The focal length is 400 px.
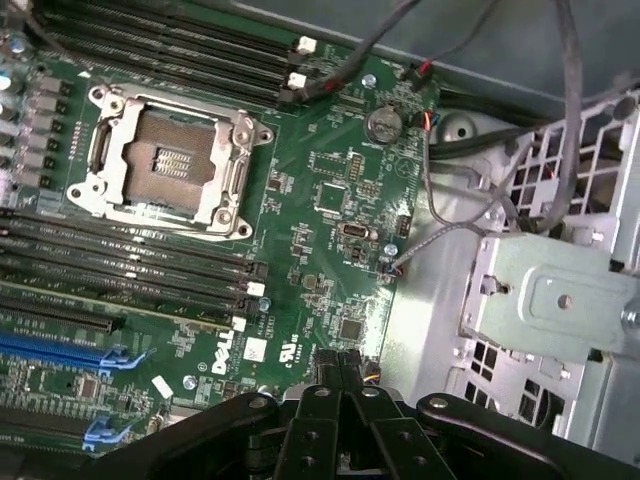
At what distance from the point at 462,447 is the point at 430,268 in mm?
169

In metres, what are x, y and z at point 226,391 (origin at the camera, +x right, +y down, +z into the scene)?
(-0.054, 0.086, 0.230)

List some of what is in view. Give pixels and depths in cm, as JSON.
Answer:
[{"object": "motherboard", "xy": [330, 201], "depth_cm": 23.4}, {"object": "socket", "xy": [164, 160], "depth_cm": 22.1}, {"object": "metal drive cage", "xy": [561, 291], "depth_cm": 16.4}]

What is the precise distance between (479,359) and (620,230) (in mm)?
110

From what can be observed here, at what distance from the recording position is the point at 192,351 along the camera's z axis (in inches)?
8.95

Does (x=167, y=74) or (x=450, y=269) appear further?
(x=450, y=269)

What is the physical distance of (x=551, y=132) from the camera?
0.230 metres

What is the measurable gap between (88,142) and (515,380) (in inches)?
10.45

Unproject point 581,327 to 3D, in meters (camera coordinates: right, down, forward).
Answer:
(0.112, 0.035, 0.166)

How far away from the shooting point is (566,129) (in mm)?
162

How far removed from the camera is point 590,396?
170mm

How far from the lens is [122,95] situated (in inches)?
8.50

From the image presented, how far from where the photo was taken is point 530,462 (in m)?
0.081

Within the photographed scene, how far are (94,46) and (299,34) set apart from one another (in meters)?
0.114

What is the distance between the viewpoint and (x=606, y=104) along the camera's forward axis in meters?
0.195

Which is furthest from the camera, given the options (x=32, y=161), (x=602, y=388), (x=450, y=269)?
(x=450, y=269)

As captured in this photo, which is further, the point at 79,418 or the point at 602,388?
the point at 79,418

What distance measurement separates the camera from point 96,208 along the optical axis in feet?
0.713
